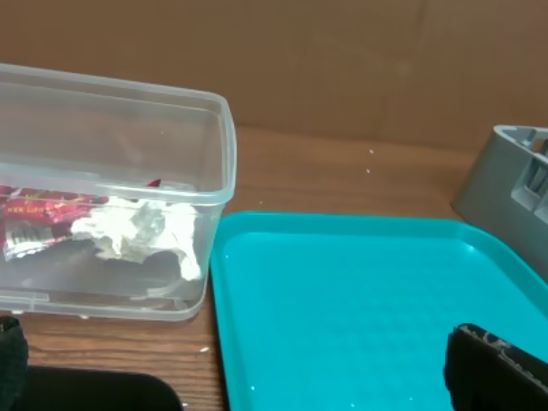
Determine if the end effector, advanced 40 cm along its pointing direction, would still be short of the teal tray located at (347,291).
no
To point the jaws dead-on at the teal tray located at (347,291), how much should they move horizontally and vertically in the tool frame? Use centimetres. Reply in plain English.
The gripper should go 9.0 cm right and 16.5 cm down.
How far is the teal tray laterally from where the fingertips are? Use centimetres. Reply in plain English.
Should be 9.0 cm right.
